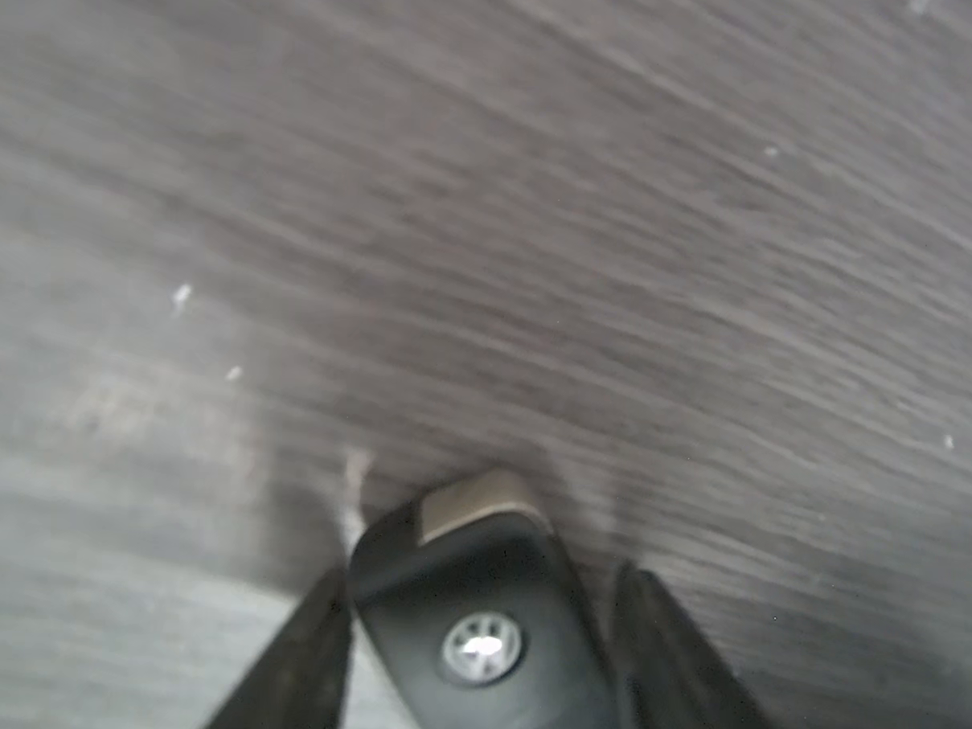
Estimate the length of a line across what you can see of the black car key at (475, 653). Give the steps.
True size ≈ 3.2 cm
Opposite edges: (400, 693), (585, 597)
Apparent size = √((585 − 400)² + (693 − 597)²) = 208 px
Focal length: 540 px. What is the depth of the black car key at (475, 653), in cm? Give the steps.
Depth = focal length × true size / apparent size = 540 × 3.2 / 208 = 8.3 cm
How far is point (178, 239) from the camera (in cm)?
7.2
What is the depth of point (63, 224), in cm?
7.0
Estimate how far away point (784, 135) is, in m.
0.079
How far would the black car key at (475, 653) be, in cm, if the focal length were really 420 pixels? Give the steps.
Depth = focal length × true size / apparent size = 420 × 3.2 / 208 = 6.5 cm
